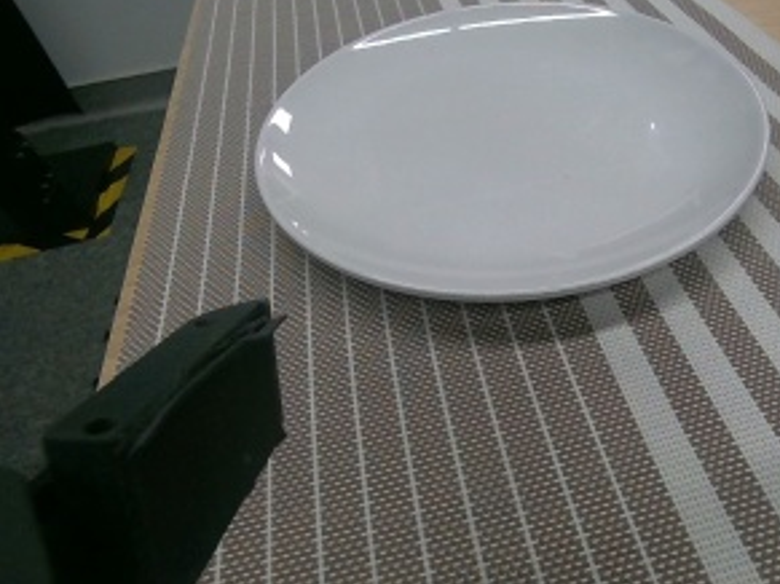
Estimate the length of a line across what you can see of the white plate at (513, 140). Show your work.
Real span ≈ 19.1 cm
Edges: (255, 151), (767, 151)
Span in the image = 767 − 255 = 512 px
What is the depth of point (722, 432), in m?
0.156
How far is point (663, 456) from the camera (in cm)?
15.3
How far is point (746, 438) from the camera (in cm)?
15.5
